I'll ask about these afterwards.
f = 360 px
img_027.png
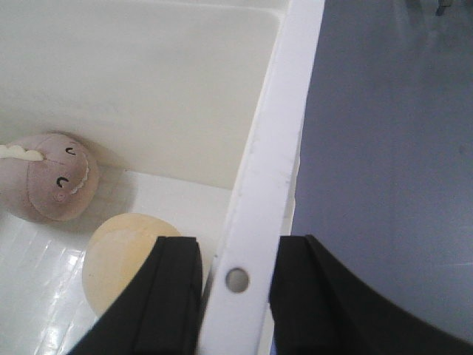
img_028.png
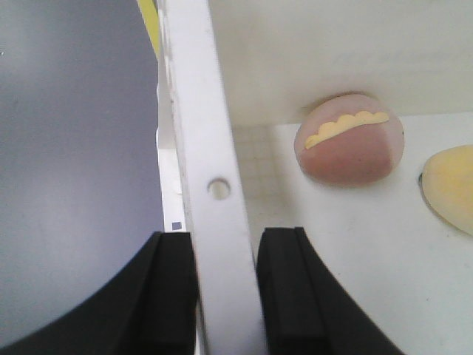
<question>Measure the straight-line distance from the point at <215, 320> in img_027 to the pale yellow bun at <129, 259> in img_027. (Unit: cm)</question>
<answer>22.1 centimetres.</answer>
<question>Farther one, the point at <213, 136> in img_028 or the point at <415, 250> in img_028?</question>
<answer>The point at <415, 250> in img_028.</answer>
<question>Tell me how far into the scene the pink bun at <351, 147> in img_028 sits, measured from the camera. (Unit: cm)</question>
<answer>29.8 centimetres.</answer>
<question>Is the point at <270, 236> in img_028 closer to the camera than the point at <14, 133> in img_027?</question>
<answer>Yes.</answer>
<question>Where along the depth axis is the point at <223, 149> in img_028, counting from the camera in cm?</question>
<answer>10.0 centimetres.</answer>
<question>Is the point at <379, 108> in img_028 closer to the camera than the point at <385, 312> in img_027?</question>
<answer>No.</answer>
